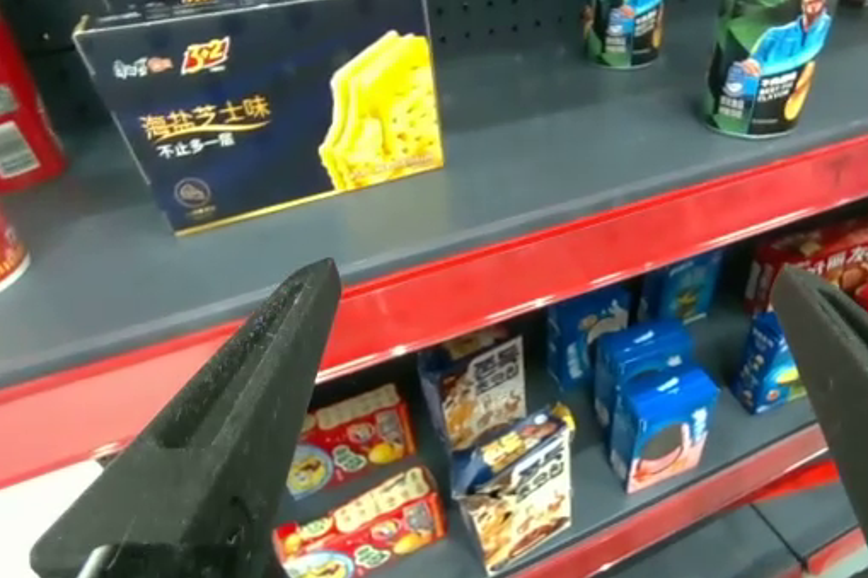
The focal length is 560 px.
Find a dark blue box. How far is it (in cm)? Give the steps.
Location: (266, 103)
Endpoints: (118, 129), (436, 64)
Size in the image = √((436 - 118)² + (129 - 64)²) = 325 px
Actual size ≈ 15.6 cm
Depth = focal length · actual size / size in the image = 560 · 15.6 / 325 = 26.9 cm
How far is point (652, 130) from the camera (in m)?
0.357
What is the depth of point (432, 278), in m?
0.262
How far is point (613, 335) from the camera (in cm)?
62.9
